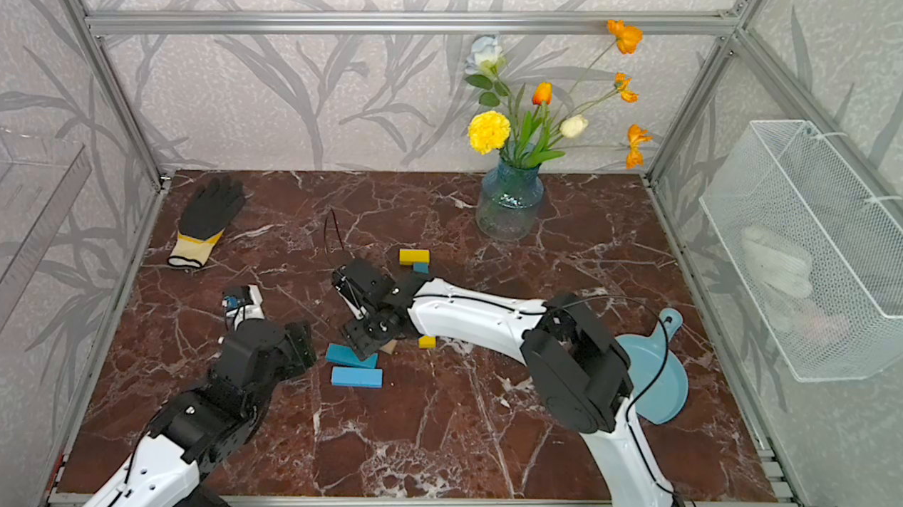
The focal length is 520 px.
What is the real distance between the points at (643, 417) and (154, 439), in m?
0.755
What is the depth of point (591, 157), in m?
1.248
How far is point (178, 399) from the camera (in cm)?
57.5
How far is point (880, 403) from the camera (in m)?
0.717
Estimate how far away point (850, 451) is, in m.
0.765
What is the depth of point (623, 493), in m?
0.627
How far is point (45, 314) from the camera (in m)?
0.887
